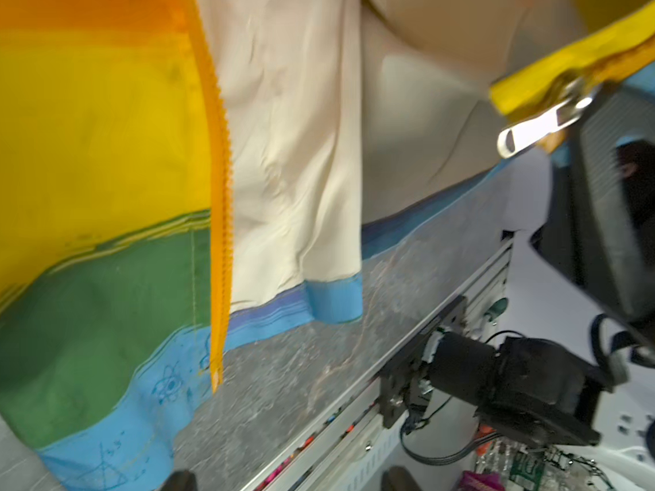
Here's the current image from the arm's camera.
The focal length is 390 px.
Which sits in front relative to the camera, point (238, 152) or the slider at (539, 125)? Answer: the slider at (539, 125)
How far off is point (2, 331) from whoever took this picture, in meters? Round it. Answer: 0.09 meters
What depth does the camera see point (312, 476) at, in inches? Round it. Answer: 12 inches
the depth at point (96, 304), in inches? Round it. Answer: 5 inches
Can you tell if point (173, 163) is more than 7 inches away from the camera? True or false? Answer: false
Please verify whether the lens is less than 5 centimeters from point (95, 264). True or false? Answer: false
